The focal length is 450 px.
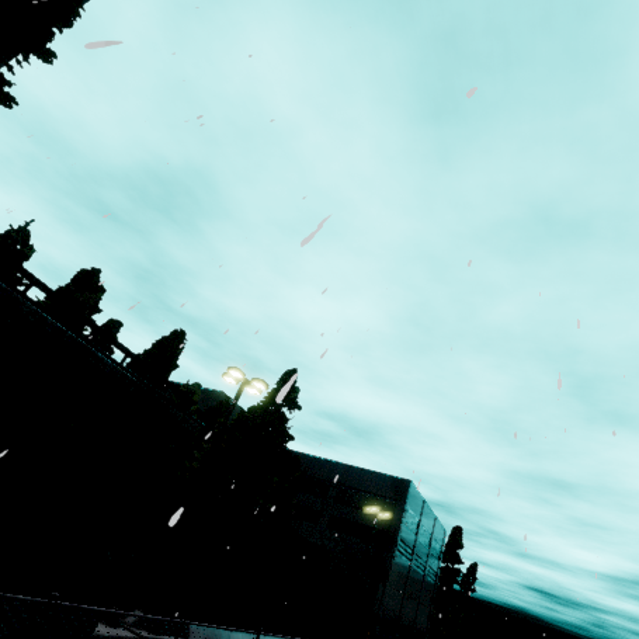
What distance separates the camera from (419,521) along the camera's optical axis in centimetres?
5527

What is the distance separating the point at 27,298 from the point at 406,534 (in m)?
52.9

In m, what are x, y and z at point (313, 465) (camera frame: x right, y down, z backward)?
(-0.26, 17.55, -56.11)

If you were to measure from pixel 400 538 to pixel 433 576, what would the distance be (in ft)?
66.4

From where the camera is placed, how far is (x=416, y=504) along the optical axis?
53.8 m

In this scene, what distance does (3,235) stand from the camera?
3657 cm

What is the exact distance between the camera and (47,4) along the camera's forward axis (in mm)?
15686

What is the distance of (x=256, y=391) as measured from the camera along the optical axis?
23.3 meters

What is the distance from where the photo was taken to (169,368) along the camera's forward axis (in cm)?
3607

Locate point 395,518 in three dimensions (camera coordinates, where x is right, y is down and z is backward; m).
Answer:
(8.38, 21.07, -48.87)

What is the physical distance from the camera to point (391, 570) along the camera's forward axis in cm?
4681

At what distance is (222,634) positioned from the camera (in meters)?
10.9

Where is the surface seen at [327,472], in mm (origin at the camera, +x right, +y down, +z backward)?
(1404, 18040, -54919)

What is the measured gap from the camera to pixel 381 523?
1945 inches
